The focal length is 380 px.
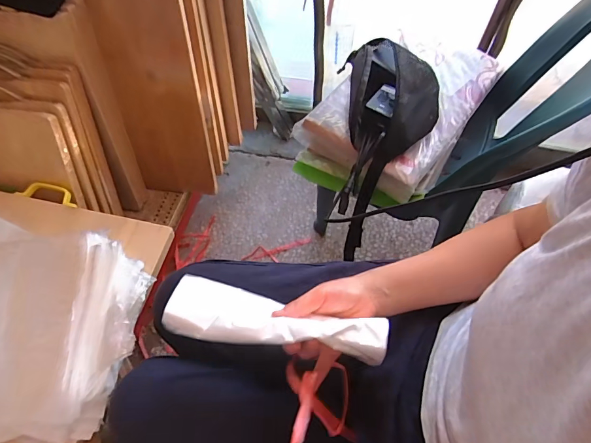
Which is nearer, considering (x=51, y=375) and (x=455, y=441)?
(x=455, y=441)

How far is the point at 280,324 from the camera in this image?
38.8 centimetres

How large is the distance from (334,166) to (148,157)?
17.52 inches

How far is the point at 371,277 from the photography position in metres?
0.456

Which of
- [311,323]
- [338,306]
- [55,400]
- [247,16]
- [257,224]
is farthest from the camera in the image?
[257,224]

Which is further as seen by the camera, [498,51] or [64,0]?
[498,51]

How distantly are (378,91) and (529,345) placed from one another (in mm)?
518

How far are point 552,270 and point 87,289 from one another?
533 millimetres

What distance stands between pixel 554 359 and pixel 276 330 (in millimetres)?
234

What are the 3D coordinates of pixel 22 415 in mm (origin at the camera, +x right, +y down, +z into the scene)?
(-347, 247, 481)

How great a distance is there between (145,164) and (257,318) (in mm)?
619

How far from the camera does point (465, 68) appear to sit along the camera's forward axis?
0.740 m

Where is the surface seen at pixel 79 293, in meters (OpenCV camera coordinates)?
(-0.298, 0.099, 0.523)

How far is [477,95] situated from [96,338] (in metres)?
0.745

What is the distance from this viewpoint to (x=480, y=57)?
75.1cm

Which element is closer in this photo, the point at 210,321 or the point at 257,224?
the point at 210,321

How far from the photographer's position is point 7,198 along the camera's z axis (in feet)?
2.201

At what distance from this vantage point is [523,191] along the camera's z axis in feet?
2.299

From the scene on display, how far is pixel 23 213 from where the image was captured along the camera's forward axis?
0.659 meters

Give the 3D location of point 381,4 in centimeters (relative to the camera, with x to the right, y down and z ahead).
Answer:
(18.9, -47.7, 83.6)

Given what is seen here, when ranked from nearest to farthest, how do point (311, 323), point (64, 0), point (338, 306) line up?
point (311, 323) < point (338, 306) < point (64, 0)

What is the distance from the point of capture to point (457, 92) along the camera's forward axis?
716 millimetres

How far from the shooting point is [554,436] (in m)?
0.220
